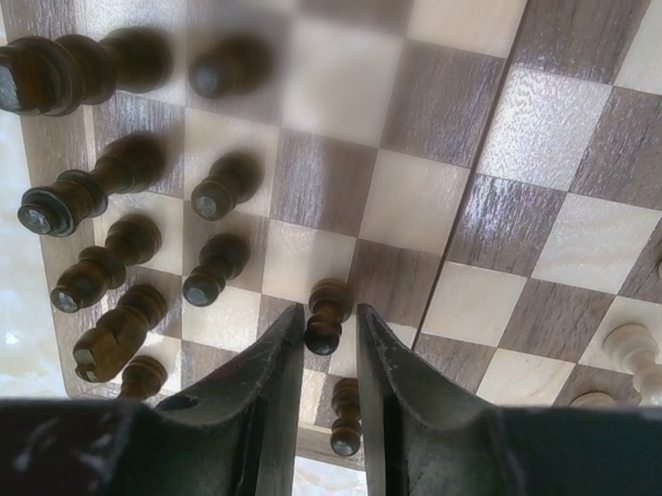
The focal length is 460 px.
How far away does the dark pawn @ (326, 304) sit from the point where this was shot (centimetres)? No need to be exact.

The dark pawn @ (326, 304) sits about 15 cm away.

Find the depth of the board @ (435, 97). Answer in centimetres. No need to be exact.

Roughly 13 cm.

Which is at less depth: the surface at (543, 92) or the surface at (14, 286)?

The surface at (543, 92) is closer to the camera.

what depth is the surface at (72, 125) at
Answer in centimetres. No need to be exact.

15 cm.

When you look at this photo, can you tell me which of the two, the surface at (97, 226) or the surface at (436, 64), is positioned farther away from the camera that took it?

The surface at (97, 226) lies farther out.

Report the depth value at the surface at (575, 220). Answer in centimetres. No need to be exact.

Roughly 14 cm.

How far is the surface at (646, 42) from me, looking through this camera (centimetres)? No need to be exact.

The depth is 11 cm.

